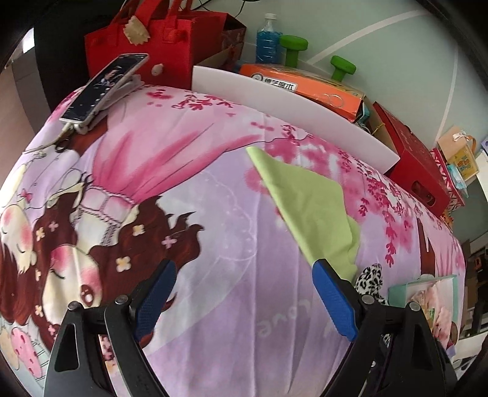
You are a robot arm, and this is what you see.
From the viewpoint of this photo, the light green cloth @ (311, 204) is 19.1 centimeters away.
